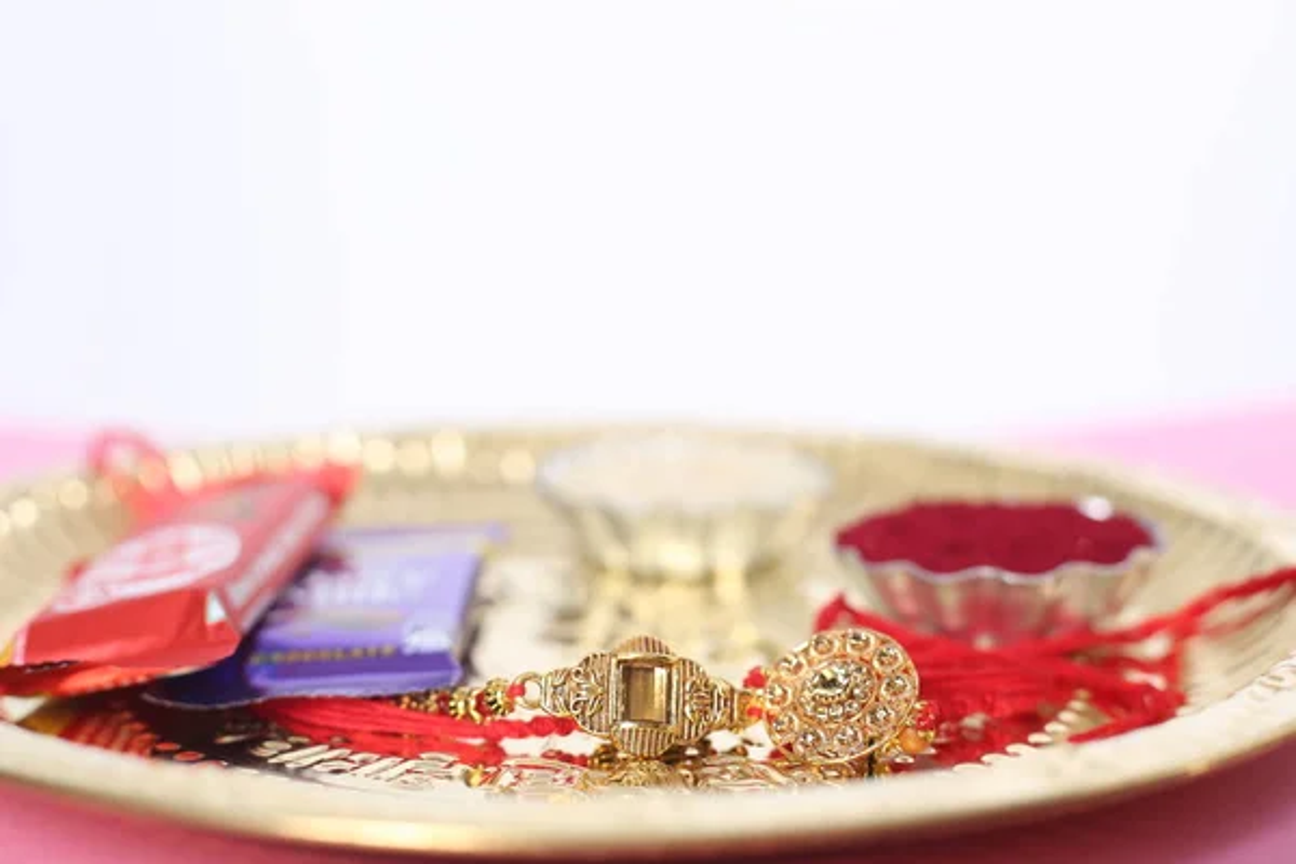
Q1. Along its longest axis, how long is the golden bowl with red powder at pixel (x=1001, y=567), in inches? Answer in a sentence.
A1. Lengthwise, the golden bowl with red powder at pixel (x=1001, y=567) comes in at around 2.2 inches.

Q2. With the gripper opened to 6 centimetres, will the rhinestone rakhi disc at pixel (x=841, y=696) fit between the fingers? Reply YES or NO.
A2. YES

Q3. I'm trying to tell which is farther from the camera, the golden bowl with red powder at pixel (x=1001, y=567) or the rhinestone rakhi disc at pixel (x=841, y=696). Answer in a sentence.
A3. Between the golden bowl with red powder at pixel (x=1001, y=567) and the rhinestone rakhi disc at pixel (x=841, y=696), the greater distance from the camera belongs to the golden bowl with red powder.

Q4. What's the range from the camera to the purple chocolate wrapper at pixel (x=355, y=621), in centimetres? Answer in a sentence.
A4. Relative to the camera, the purple chocolate wrapper at pixel (x=355, y=621) sits at a depth of 43.1 centimetres.

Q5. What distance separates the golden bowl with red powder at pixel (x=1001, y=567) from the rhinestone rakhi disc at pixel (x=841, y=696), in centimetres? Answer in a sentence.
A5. The distance of the golden bowl with red powder at pixel (x=1001, y=567) from the rhinestone rakhi disc at pixel (x=841, y=696) is about 7.3 centimetres.

